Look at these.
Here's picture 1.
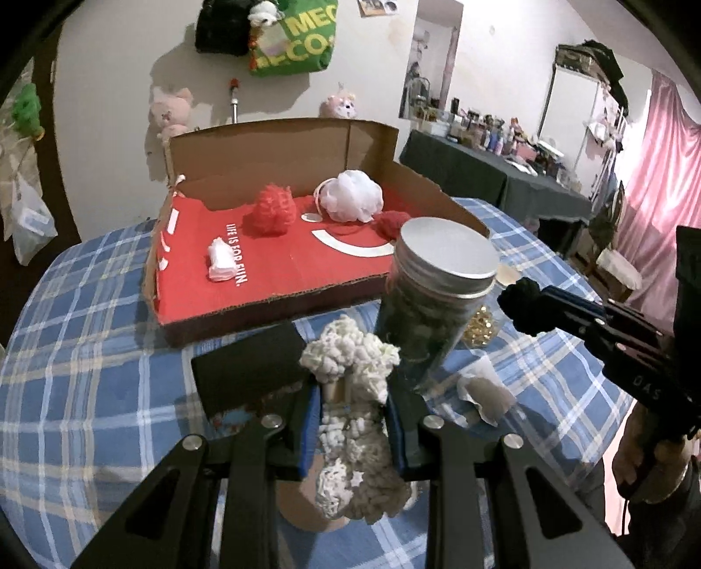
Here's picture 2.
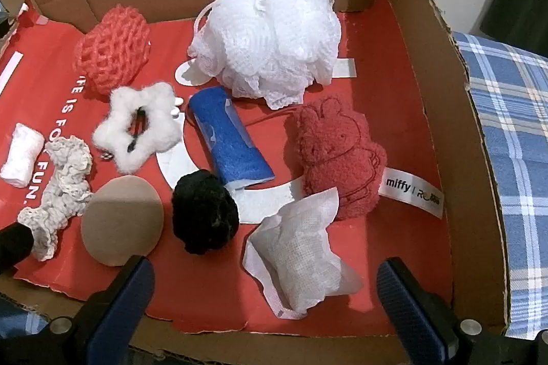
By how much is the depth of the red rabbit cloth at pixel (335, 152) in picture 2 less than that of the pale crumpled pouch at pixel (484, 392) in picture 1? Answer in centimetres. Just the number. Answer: 5.9
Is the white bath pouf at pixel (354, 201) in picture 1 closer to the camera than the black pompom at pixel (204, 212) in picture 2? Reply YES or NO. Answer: NO.
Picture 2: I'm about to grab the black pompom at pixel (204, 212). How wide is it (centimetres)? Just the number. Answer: 3.3
